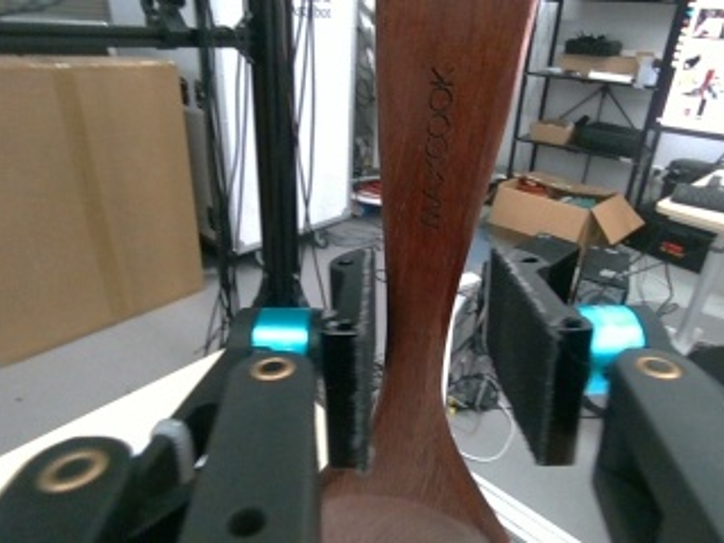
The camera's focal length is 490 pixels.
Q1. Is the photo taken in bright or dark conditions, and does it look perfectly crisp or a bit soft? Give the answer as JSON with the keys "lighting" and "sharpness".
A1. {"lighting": "bright", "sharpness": "a bit soft"}

Q2. How far is point <127, 130> from where the picture was taken? Reply in plain English.
A2. Looks like 1.61 metres.

Q3. The dark wooden spoon at <444, 170> from point <340, 164>, distance? Reply in plain English.
A3. roughly 2.41 metres

Q4. Estimate how far point <82, 166> lies from point <202, 331> in the physical scene. Reply in plain English.
A4. 0.66 metres

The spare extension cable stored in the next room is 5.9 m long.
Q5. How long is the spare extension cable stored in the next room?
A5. The spare extension cable is 5.9 m long.

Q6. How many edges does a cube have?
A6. Twelve edges

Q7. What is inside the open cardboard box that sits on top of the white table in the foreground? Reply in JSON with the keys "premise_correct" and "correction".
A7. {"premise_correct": false, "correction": "The open cardboard box is in the background on the floor area, not on a white table in the foreground."}

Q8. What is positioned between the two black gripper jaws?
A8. A brown wooden utensil's handle

Q9. I need to know: is the dark wooden spoon at <444, 170> over 0.04 metres from the camera? Reply YES or NO.
A9. YES

